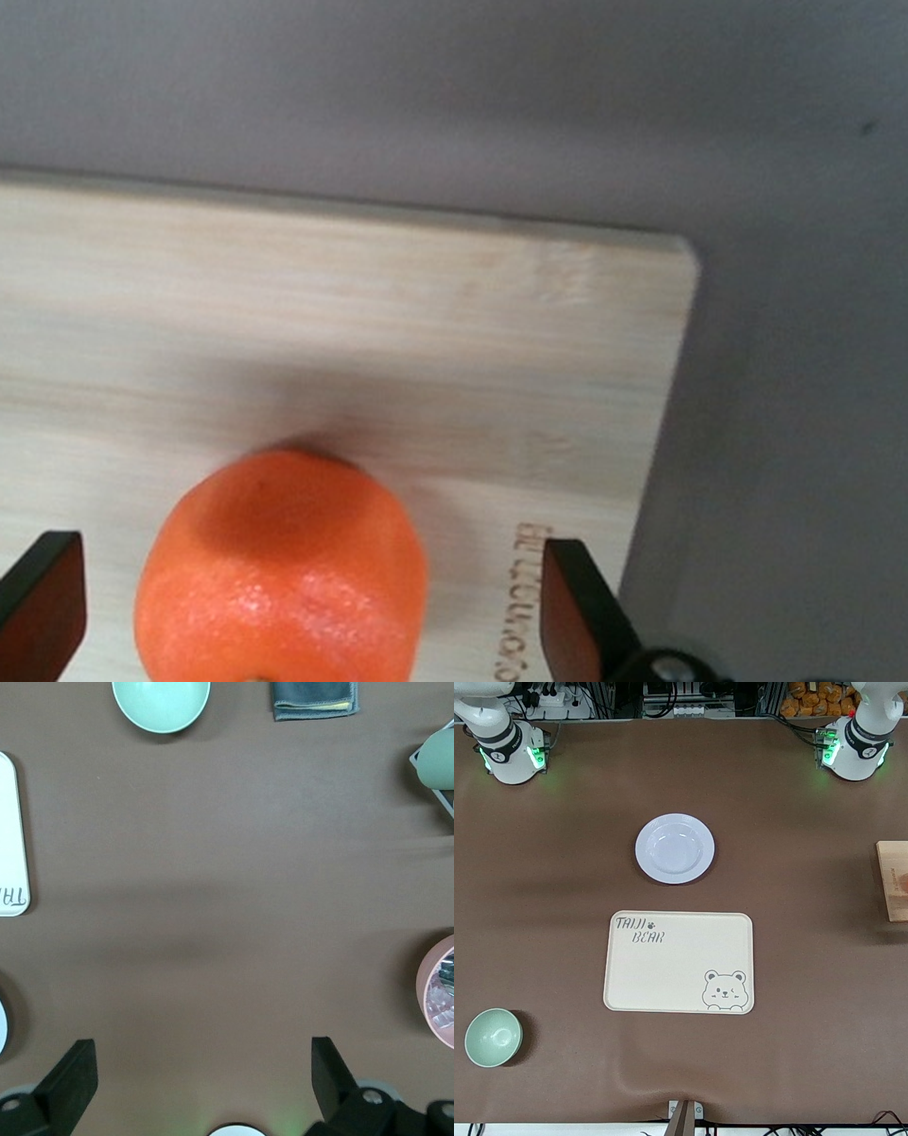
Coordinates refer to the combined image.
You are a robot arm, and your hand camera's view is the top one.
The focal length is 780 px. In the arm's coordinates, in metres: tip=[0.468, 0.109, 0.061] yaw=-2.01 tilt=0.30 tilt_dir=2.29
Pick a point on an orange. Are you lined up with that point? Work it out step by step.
Orange: at (285, 596)
Spot straight below the gripper: (331, 511)
Error right in the picture ≈ -0.009 m
Error up in the picture ≈ -0.010 m
Picture right, in the arm's axes = (cos(yaw), sin(yaw)) = (cos(-2.01), sin(-2.01)) = (-0.425, -0.905)
Picture up, in the arm's axes = (-sin(yaw), cos(yaw)) = (0.905, -0.425)
Move = error right × picture right + error up × picture up = -0.009 × (-0.425, -0.905) + (-0.010) × (0.905, -0.425) = (-0.005, 0.012) m
Target = tip + move = (0.468, 0.109) + (-0.005, 0.012) = (0.463, 0.121) m
Distance to move = √((-0.005)² + 0.012²) = 0.013 m
Lined up (within 0.02 m)? 0.013 < 0.02, so yes
